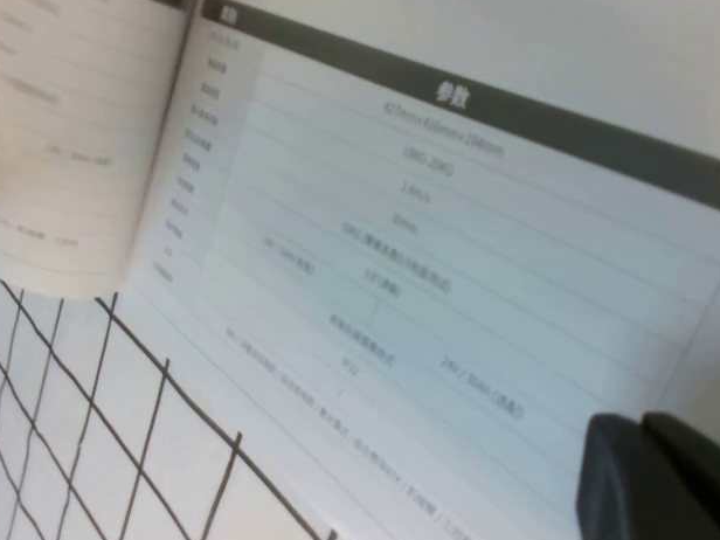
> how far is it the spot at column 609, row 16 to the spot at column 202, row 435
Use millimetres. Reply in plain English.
The straight-line distance between the spot at column 609, row 16 and the spot at column 202, row 435 is 170 millimetres.
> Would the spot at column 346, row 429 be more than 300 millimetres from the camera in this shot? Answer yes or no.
No.
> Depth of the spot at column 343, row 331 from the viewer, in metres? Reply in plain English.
Seen from the camera, the spot at column 343, row 331 lies at a depth of 0.188 metres.
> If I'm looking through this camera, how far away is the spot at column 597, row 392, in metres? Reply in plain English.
The spot at column 597, row 392 is at a depth of 0.139 metres.
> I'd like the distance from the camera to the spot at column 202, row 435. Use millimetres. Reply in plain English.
The distance from the camera to the spot at column 202, row 435 is 232 millimetres.
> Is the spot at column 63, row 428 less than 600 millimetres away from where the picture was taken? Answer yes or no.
Yes.
